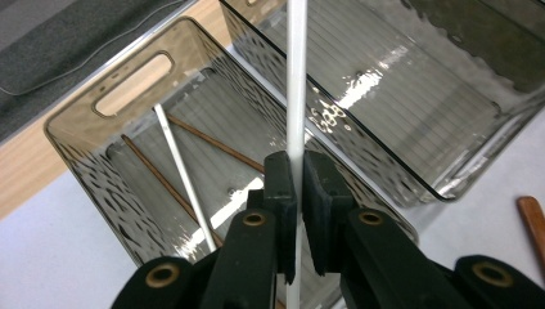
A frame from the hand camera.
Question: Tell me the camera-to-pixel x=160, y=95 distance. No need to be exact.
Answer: about 12 in

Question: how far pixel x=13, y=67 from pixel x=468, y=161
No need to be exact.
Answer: about 67 in

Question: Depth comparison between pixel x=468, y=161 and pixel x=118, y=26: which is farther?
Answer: pixel x=118, y=26

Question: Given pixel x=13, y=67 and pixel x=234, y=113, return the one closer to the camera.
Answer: pixel x=234, y=113

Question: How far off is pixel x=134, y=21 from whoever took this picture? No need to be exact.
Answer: about 47 in

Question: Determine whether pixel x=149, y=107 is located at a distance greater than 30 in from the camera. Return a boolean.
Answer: false

